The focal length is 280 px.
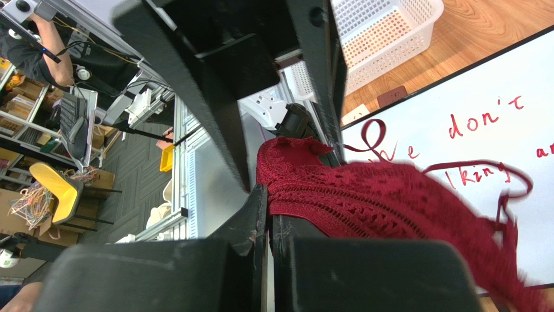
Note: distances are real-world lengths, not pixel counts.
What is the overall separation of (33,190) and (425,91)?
3782mm

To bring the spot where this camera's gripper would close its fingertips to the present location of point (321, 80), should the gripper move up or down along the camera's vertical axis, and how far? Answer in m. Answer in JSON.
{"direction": "up", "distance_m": 0.057}

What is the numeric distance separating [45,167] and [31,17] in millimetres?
2809

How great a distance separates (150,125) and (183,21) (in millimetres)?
1946

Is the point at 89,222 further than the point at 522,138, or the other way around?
the point at 89,222

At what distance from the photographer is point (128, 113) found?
1465 millimetres

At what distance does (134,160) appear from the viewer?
3246 millimetres

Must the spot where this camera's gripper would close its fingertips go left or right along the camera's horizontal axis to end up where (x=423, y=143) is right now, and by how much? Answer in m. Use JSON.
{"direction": "right", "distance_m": 0.211}

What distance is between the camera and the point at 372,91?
0.67 meters

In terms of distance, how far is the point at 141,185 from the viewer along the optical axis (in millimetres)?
2875

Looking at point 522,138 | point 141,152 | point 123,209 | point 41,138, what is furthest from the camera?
point 41,138

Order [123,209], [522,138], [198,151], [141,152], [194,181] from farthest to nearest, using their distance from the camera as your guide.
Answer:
1. [141,152]
2. [123,209]
3. [198,151]
4. [194,181]
5. [522,138]

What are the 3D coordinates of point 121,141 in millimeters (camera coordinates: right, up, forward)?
(-2060, 189, 3756)

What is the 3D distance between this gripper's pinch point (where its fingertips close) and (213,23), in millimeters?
102

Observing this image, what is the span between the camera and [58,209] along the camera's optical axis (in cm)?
283.1

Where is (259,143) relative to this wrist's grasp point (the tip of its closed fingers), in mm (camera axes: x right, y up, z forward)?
(-41, 52, 682)

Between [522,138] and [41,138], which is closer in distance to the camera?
[522,138]

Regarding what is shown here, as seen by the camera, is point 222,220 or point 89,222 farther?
point 89,222

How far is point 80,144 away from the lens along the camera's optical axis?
64.9 cm

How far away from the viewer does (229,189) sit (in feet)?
2.75

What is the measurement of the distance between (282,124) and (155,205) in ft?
7.58

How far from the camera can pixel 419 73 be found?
0.61 meters

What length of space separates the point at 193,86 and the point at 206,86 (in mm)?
13

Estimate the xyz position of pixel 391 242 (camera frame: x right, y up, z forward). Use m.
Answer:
(0.014, -0.011, 0.034)

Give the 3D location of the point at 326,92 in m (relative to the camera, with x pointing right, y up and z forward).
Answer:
(0.028, 0.033, 0.150)

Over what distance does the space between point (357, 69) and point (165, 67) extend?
20.91 inches

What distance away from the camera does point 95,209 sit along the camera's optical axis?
3158 mm
